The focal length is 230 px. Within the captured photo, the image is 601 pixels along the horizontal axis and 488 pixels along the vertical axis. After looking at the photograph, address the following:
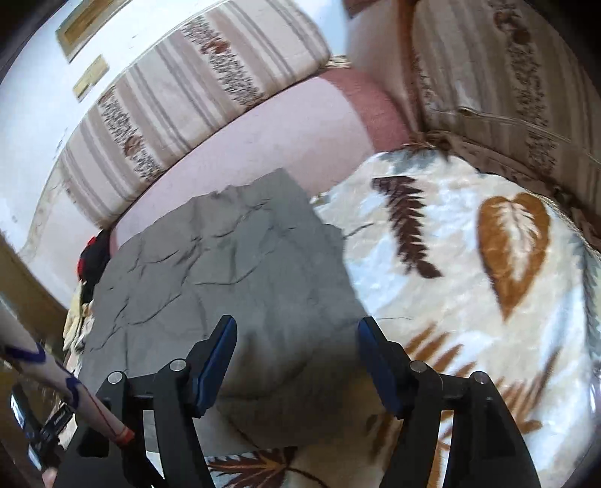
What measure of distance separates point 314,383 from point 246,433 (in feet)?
0.205

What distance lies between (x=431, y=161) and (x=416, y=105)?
151 millimetres

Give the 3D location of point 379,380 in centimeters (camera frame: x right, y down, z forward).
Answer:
(3.2, 4.8, 7.8)

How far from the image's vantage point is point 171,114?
377mm

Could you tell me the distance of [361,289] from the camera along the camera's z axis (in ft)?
0.743

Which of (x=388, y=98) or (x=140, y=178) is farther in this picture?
(x=140, y=178)

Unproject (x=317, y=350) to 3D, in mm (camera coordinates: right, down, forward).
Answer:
(12, 54, 129)

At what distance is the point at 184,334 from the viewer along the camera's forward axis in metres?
0.165

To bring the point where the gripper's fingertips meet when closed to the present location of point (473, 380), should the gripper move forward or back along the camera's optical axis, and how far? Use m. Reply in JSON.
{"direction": "back", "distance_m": 0.073}

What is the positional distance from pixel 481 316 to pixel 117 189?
697 millimetres

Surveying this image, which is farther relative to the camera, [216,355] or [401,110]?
[401,110]

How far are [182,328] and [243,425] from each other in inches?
3.69

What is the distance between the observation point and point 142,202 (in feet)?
1.490

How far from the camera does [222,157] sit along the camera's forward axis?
0.405m

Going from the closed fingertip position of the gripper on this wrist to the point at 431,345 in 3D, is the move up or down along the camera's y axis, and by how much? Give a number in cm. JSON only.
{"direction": "down", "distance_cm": 3.3}

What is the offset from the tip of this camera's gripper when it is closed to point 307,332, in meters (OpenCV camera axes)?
(0.005, 0.007, 0.005)

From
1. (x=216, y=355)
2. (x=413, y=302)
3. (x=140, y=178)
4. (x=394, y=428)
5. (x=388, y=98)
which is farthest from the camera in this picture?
(x=140, y=178)

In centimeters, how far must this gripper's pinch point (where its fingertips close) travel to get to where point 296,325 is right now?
1.0

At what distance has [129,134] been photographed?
0.372m

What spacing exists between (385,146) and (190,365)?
45.6cm

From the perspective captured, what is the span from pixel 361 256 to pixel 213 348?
8.03 inches

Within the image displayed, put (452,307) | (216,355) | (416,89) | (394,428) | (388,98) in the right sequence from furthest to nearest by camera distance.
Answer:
(388,98) > (416,89) > (452,307) > (394,428) > (216,355)

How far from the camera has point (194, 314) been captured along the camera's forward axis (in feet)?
0.575

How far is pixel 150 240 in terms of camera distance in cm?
27.6

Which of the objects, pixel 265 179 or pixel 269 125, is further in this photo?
pixel 269 125

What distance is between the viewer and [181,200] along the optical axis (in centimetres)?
42.3

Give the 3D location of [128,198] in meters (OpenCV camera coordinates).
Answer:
(-0.418, -0.151, 0.448)
